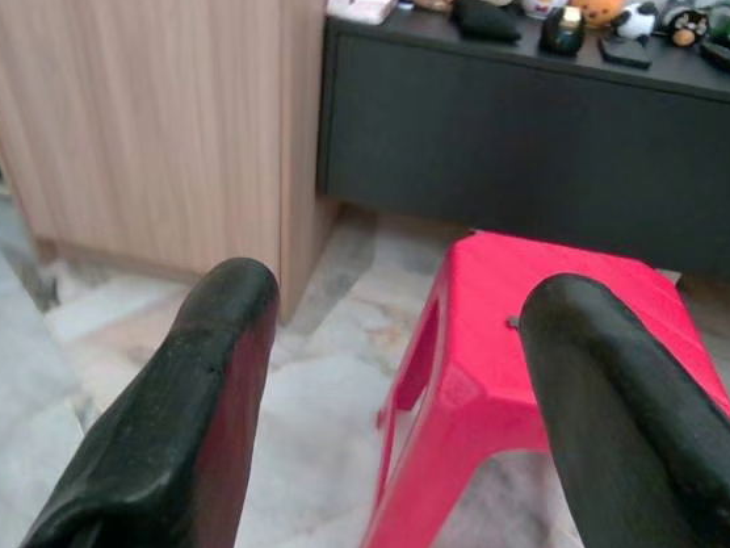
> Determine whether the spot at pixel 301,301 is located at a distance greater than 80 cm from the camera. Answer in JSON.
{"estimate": true}
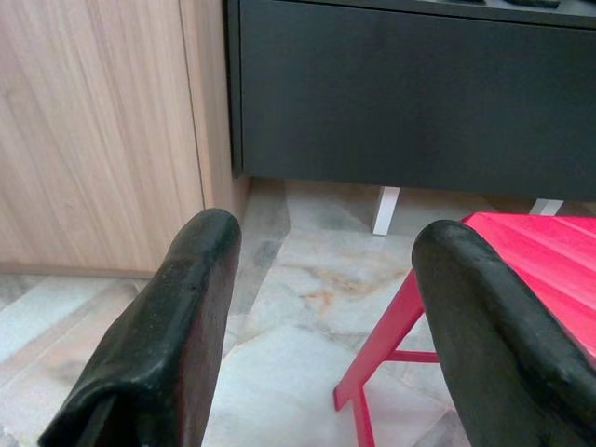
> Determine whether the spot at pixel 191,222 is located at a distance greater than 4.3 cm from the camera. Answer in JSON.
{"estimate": true}
